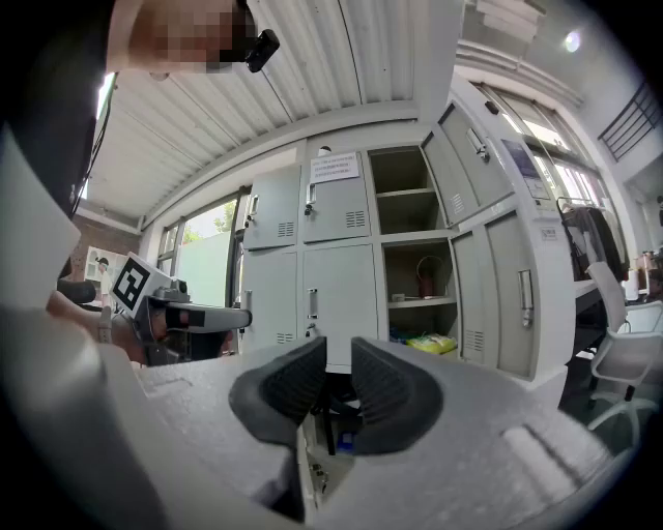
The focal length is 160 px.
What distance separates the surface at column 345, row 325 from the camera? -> 51.1 cm
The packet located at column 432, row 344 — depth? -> 48.5 cm
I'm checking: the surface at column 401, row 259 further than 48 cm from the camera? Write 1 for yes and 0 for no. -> 1
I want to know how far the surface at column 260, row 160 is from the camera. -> 147.9 cm
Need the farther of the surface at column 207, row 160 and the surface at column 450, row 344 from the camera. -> The surface at column 207, row 160
